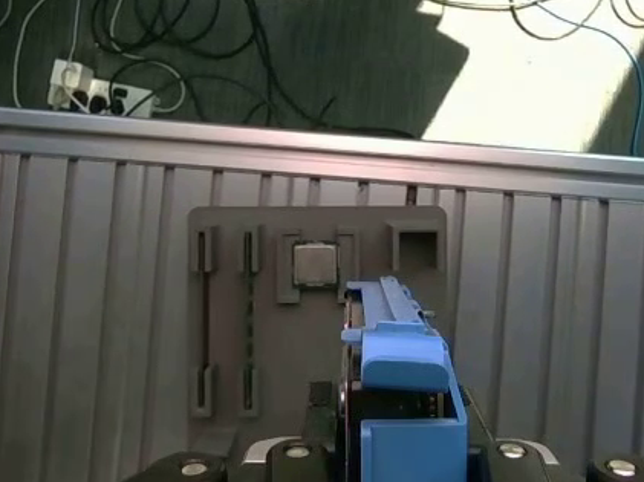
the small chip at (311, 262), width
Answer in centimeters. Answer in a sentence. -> Width-wise, the small chip at (311, 262) comes in at 3.5 centimeters.
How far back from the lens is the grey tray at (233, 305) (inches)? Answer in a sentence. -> Measured from the camera, the grey tray at (233, 305) is 18.9 inches away.
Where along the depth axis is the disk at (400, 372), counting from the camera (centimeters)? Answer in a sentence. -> The disk at (400, 372) lies at roughly 12.3 centimeters from the camera.
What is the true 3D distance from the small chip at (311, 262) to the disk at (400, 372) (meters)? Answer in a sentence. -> The distance separating the small chip at (311, 262) and the disk at (400, 372) is roughly 0.355 meters.
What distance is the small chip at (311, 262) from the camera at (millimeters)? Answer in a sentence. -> From the lens, the small chip at (311, 262) is about 474 millimeters away.
